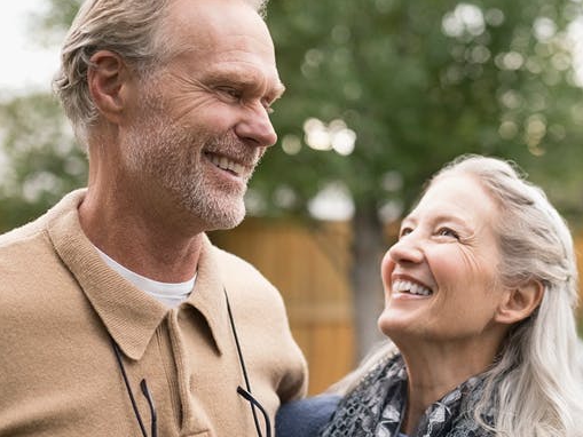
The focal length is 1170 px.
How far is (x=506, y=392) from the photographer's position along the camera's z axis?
2.41m

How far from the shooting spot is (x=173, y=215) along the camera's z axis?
204cm

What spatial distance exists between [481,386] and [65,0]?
6962 mm

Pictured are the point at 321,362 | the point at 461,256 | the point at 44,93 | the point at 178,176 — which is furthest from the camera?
the point at 321,362

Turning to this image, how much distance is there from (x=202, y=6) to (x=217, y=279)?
0.55 metres

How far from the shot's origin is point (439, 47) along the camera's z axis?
28.6 feet

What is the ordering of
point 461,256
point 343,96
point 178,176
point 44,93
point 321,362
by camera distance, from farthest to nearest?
point 321,362
point 44,93
point 343,96
point 461,256
point 178,176

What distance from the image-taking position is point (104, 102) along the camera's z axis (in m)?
2.07

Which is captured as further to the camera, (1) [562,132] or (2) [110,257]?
(1) [562,132]

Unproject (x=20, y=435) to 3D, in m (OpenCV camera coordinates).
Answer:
(-0.44, 0.35, 1.88)

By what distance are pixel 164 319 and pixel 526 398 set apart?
0.79m

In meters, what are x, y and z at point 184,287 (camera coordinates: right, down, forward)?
(-0.20, 0.13, 2.19)

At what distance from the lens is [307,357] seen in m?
11.2

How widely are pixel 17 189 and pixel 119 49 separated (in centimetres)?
742

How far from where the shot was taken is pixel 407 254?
243cm

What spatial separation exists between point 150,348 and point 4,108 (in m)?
8.05

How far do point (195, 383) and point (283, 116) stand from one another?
6139mm

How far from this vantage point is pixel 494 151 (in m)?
8.75

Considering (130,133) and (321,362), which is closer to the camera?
(130,133)

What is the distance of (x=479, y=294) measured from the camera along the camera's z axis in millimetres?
2434

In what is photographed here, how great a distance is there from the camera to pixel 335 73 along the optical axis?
8.11 metres

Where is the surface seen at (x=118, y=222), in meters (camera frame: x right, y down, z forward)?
(-0.31, 0.01, 2.09)

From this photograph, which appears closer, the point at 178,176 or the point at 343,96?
the point at 178,176
